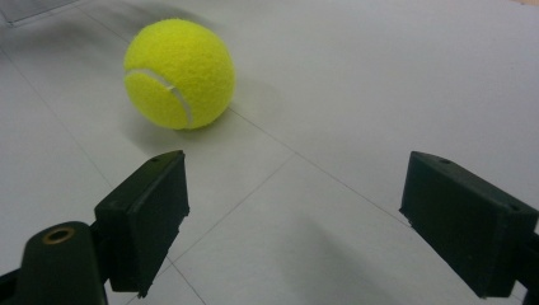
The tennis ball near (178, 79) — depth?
5.8 inches

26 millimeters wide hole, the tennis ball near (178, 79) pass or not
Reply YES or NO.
NO

